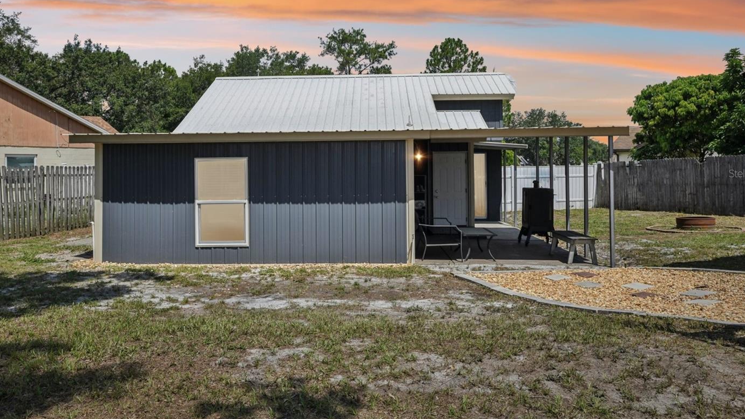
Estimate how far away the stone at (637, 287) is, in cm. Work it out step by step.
Edge pixels: (624, 284), (649, 288)
Physical span: about 35.2 cm
Apparent span = sqrt((649 - 624)^2 + (288 - 284)^2) = 25 px
Focal length: about 580 px
Distance = focal length * physical span / apparent span = 580 * 35.2 / 25 = 816.6 cm
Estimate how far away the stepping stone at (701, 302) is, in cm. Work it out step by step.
Edge pixels: (686, 300), (719, 302)
Physical span: about 38.9 cm
Apparent span = sqrt((719 - 686)^2 + (302 - 300)^2) = 33 px
Distance = focal length * physical span / apparent span = 580 * 38.9 / 33 = 683.7 cm
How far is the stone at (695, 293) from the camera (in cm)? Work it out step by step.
Edge pixels: (680, 293), (715, 293)
Physical span: about 44.5 cm
Apparent span = 715 - 680 = 35 px
Distance = focal length * physical span / apparent span = 580 * 44.5 / 35 = 737.4 cm
